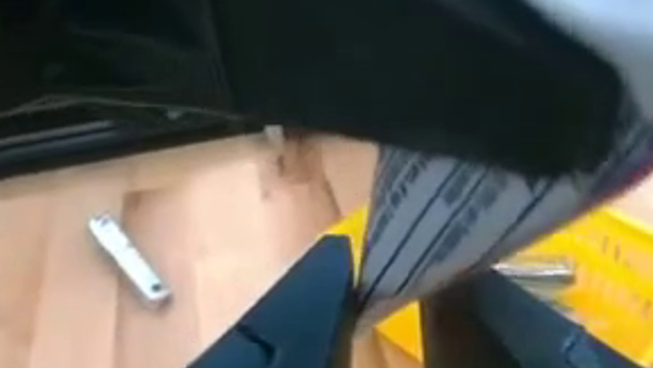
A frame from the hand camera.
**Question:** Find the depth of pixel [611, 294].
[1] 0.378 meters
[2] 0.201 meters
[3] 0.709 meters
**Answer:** [1] 0.378 meters

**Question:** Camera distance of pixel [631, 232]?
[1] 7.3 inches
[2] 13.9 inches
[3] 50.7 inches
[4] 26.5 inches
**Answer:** [2] 13.9 inches

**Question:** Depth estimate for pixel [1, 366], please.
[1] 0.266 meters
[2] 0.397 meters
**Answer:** [2] 0.397 meters

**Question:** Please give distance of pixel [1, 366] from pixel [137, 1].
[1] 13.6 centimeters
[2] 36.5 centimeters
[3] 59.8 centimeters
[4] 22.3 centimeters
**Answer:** [2] 36.5 centimeters

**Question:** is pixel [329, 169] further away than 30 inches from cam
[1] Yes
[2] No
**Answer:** [2] No

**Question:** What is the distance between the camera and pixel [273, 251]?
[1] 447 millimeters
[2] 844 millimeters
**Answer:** [1] 447 millimeters

